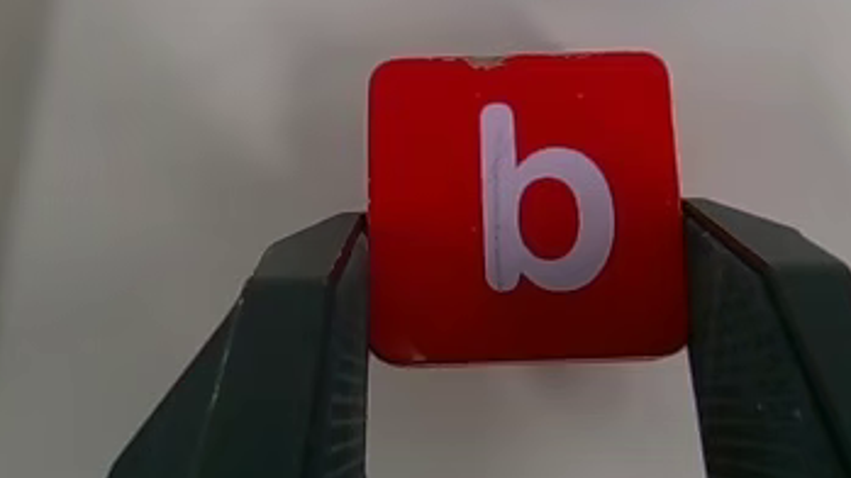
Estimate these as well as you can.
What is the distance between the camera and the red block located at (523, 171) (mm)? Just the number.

99

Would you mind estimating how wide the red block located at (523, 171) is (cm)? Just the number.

3.2

